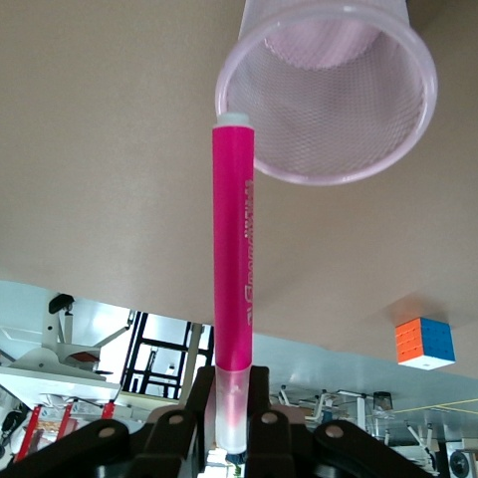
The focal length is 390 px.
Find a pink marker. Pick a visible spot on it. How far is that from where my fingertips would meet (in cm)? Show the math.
Where the fingertips would meet: pixel (231, 389), depth ≈ 16.4 cm
Pink marker: pixel (234, 133), depth ≈ 12.5 cm
Ahead = object depth - fingertip depth = 12.5 - 16.4 = -3.9 cm
Right of the fingertips ≈ 0.3 cm
Down from the fingertips ≈ -9.8 cm
Total distance = √(ahead² + right² + down²) = √((-3.9)² + 0.3² + (-9.8)²) = 10.6 cm
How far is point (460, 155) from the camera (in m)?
0.30
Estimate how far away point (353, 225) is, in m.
0.39
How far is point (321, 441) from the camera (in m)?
0.11
